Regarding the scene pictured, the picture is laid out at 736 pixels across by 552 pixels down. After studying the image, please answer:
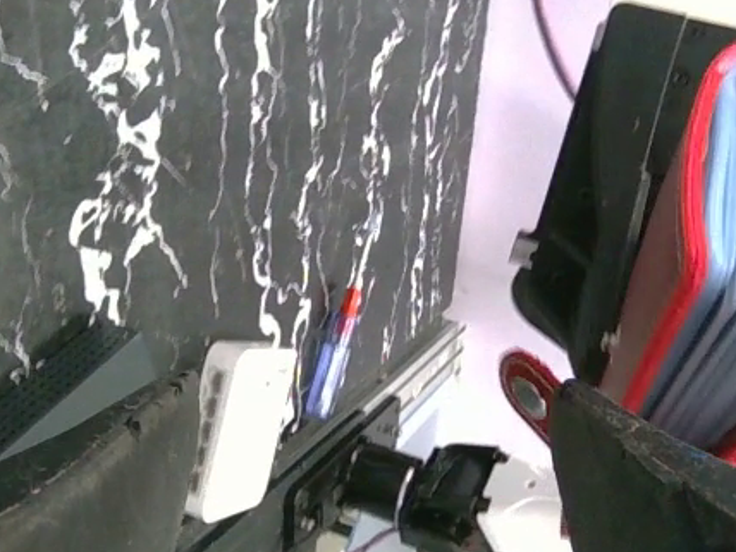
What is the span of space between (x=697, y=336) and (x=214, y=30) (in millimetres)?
311

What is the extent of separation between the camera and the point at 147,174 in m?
0.359

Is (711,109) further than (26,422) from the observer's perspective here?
No

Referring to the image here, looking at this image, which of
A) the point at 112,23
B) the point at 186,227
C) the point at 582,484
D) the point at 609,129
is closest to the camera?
the point at 582,484

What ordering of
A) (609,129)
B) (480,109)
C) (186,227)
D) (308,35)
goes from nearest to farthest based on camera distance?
1. (609,129)
2. (186,227)
3. (308,35)
4. (480,109)

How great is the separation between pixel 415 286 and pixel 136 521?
629 millimetres

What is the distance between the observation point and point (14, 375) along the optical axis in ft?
1.020

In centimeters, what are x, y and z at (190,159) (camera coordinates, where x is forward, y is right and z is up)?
(38.4, -9.1, 6.0)

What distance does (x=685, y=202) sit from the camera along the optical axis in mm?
139

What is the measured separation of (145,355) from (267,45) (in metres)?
0.191

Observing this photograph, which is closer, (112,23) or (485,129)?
(112,23)

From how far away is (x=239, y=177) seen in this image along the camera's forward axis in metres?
0.428

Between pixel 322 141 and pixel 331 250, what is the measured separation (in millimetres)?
86

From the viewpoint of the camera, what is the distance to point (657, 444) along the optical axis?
10.2 centimetres

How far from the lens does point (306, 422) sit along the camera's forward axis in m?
0.576

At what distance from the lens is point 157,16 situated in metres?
0.341

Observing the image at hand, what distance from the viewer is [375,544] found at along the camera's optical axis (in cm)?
77.5

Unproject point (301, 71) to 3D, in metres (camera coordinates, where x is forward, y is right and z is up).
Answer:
(0.463, -0.040, 0.126)

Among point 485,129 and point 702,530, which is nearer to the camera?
point 702,530

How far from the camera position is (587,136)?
9.52 inches

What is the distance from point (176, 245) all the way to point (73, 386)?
0.338 feet

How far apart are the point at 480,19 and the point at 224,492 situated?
517 millimetres

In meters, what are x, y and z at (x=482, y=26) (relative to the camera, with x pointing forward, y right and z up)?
(0.745, 0.115, 0.248)
